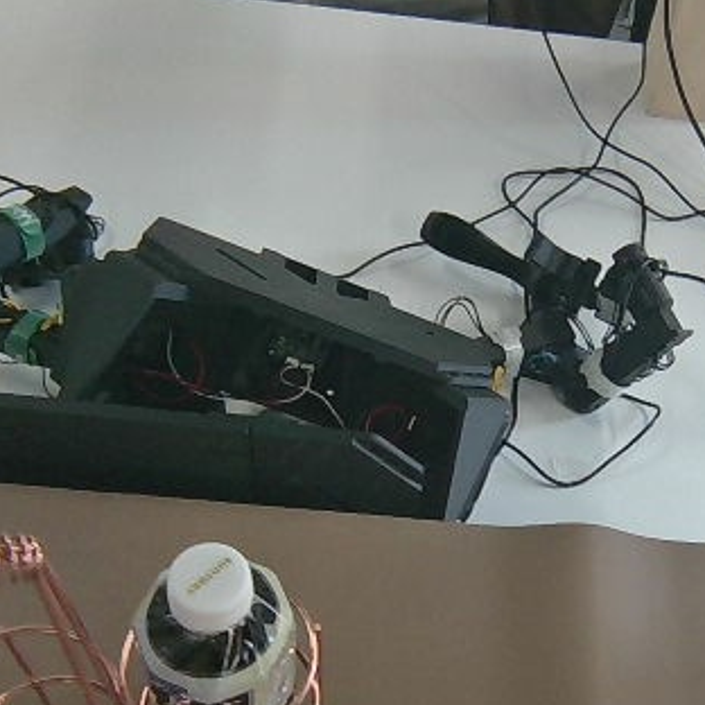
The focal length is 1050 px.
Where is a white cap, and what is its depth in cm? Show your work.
Pixel: (209, 577)
Endpoints: (210, 543), (210, 633)
Size in the image = 633 − 543 = 90 px
Physical size ≈ 3.3 cm
Depth = focal length × physical size / size in the image = 1050 × 3.3 / 90 = 38.5 cm
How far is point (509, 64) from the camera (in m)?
1.099
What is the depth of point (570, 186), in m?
1.009
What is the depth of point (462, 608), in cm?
62.6
